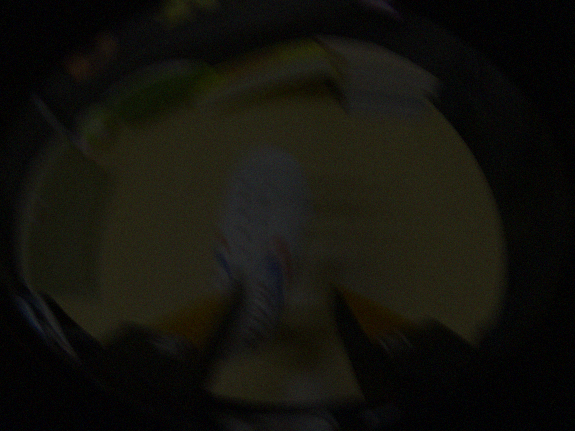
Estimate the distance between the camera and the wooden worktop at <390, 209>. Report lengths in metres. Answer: 0.210 m.
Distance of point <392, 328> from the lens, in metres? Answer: 0.079 m.
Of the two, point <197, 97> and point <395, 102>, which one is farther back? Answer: Point <197, 97>.
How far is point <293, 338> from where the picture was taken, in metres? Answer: 0.165 m.
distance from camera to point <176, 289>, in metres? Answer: 0.189 m.
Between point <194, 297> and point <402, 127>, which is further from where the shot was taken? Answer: Point <402, 127>.
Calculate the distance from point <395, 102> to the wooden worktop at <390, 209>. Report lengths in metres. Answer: 0.228 m.
